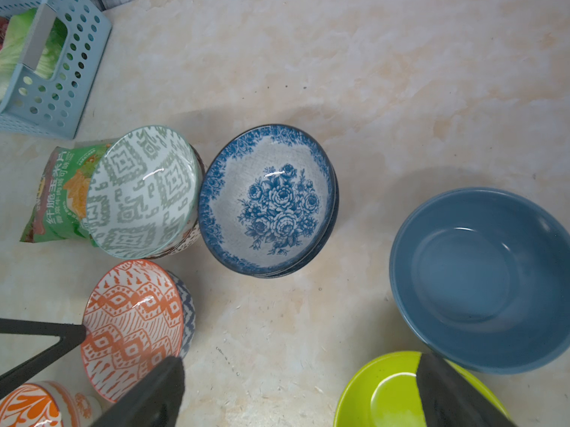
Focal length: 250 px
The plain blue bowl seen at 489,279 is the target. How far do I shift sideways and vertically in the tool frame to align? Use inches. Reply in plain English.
Aligning the claw with the plain blue bowl seen at 489,279 in the gripper's own frame takes 6 inches to the right and 2 inches down.
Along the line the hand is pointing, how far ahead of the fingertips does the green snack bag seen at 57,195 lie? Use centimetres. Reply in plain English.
The along-axis distance from the fingertips to the green snack bag seen at 57,195 works out to 21 centimetres.
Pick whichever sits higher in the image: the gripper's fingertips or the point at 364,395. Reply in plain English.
The gripper's fingertips are higher in the image.
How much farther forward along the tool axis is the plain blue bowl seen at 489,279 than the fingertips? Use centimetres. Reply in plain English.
The forward distance from the fingertips along the tool axis to the plain blue bowl seen at 489,279 is 9 centimetres.
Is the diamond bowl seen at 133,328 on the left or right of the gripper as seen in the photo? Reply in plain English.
To line up with the diamond bowl seen at 133,328, the gripper must shift left.
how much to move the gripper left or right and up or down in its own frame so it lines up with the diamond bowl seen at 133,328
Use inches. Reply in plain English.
The in-plane displacement from the gripper axis to the diamond bowl seen at 133,328 amounts to 6 inches to the left and 5 inches down.
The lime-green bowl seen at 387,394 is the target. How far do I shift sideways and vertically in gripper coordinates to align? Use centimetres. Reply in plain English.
The sideways and vertical offset from the gripper's axis to the lime-green bowl seen at 387,394 is 7 centimetres to the right and 12 centimetres down.
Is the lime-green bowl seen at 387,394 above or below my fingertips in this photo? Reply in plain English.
The lime-green bowl seen at 387,394 appears below the fingertips in the photo.
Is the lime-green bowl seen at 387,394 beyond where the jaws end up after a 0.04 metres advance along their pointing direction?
Yes
